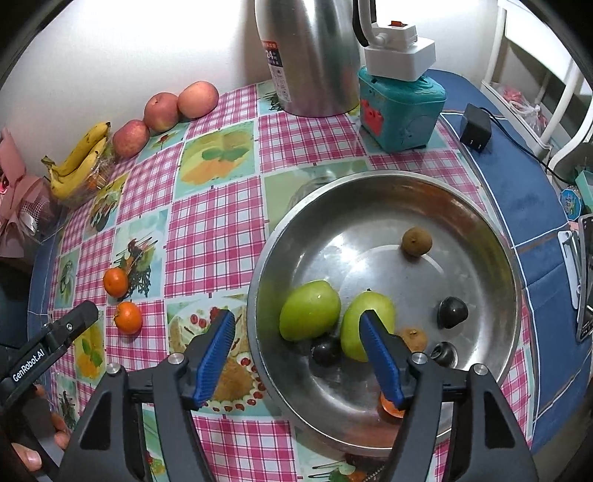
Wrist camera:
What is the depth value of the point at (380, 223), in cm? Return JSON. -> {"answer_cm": 19.7}
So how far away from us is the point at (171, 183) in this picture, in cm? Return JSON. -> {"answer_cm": 26.5}
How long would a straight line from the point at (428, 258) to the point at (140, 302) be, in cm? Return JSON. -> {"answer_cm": 30.7}
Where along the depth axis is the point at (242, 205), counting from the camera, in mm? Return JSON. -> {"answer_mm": 231}
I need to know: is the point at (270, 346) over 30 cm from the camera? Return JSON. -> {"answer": false}
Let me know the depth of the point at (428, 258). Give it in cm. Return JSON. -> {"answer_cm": 18.0}
